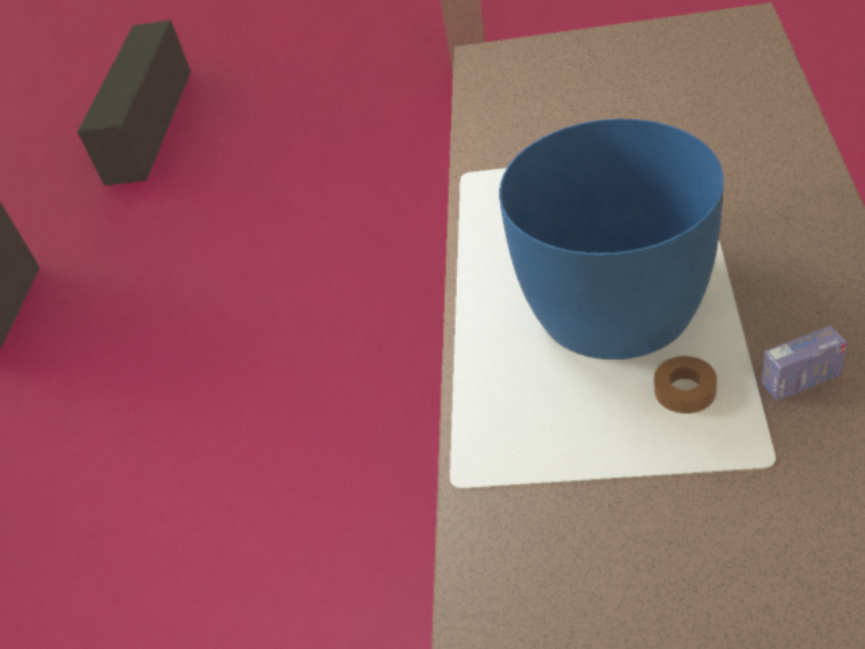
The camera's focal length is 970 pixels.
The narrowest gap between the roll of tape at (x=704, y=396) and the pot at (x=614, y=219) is 2.3 centimetres.
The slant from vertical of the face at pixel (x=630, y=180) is 6°.
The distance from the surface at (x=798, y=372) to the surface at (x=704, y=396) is 9.5 centimetres.
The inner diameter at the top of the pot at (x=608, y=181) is 22.7 centimetres.
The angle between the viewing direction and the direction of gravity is 46°.
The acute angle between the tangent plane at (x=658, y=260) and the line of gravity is 0°.
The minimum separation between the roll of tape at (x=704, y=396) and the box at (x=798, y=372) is 4.7 centimetres.
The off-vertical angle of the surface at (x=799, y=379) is 0°.
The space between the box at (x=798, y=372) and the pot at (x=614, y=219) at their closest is 9.0 centimetres.
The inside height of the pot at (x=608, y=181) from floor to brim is 17.1 centimetres.
